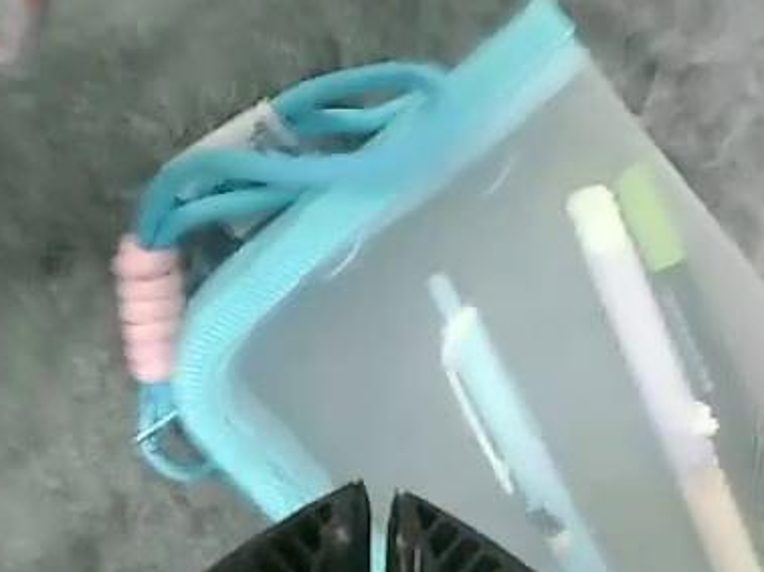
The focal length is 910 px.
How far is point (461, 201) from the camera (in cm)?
22.8
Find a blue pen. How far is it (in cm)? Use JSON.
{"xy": [502, 423], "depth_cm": 22.3}
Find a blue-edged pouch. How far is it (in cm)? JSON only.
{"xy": [484, 310], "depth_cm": 22.4}
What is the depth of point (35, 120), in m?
0.215
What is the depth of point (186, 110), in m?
0.220
